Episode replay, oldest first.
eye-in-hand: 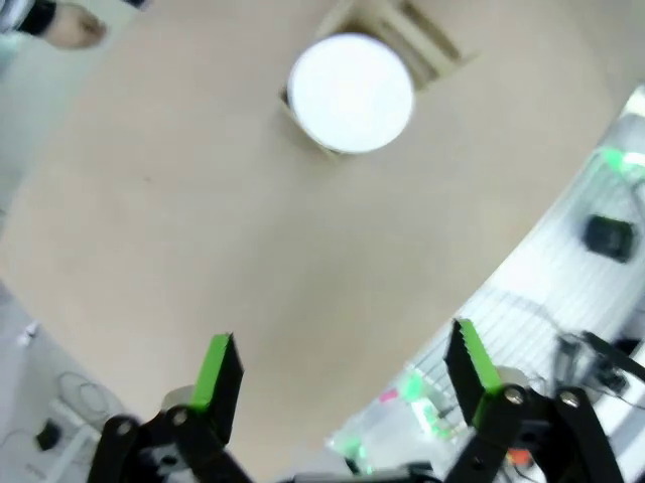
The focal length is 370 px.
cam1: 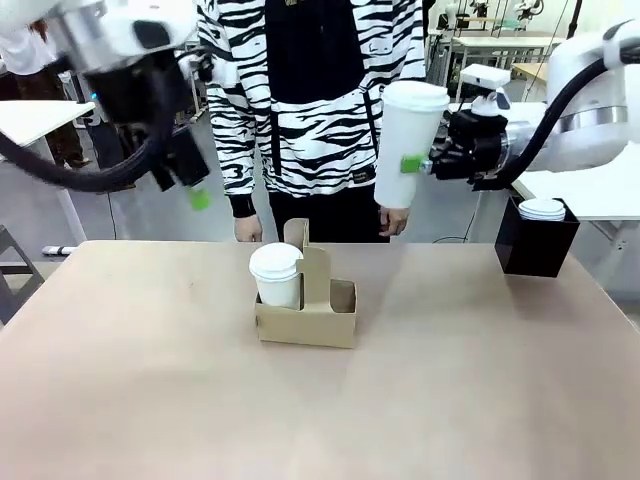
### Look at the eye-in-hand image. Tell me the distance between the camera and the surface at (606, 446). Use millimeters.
63 millimetres

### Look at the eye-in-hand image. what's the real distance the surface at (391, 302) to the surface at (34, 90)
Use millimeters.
1764 millimetres

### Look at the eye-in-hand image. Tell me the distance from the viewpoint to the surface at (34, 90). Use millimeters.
1185 millimetres

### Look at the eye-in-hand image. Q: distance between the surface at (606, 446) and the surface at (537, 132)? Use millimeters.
483 millimetres

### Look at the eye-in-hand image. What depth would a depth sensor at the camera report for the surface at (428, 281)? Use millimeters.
468 millimetres

